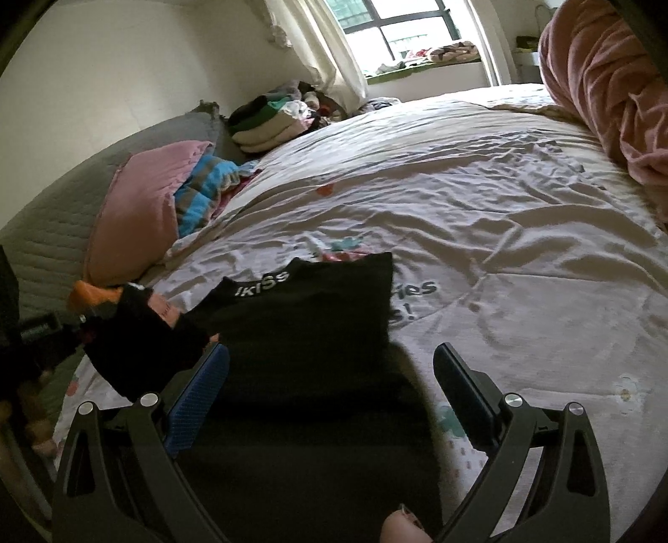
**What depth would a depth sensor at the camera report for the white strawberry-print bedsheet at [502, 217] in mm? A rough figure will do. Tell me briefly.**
Roughly 267mm.

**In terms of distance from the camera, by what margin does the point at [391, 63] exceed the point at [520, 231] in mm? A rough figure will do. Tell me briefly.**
Roughly 1787mm.

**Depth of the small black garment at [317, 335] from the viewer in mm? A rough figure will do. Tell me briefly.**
Approximately 265mm.

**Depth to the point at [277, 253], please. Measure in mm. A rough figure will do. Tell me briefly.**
Close to 460mm.

